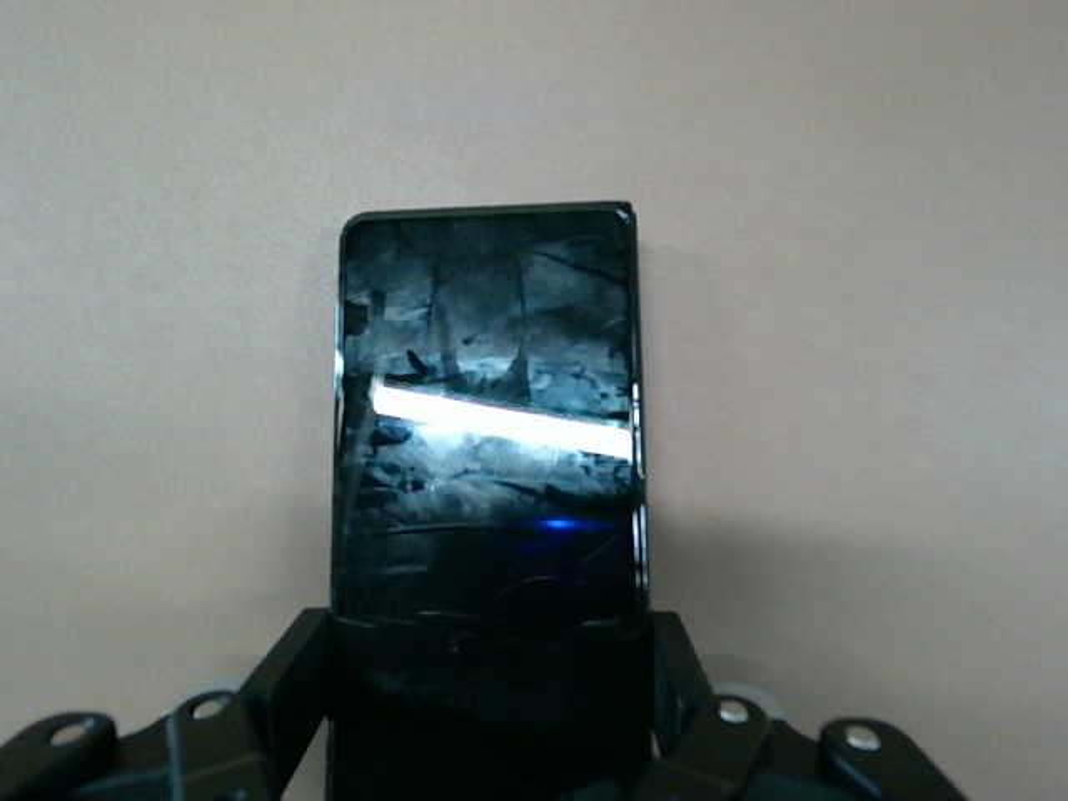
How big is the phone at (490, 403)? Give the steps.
Actual size ≈ 12.6 cm
Edges: (490, 209), (490, 763)
Apparent size = 763 - 209 = 554 px
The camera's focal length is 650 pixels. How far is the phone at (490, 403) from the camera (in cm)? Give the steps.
Distance from the camera = focal length * actual size / apparent size = 650 * 12.6 / 554 = 14.8 cm
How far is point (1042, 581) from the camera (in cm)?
16.9
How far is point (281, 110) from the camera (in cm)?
17.2
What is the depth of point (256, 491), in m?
0.17
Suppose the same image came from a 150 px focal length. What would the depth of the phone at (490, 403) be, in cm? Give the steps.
Distance from the camera = focal length * actual size / apparent size = 150 * 12.6 / 554 = 3.4 cm
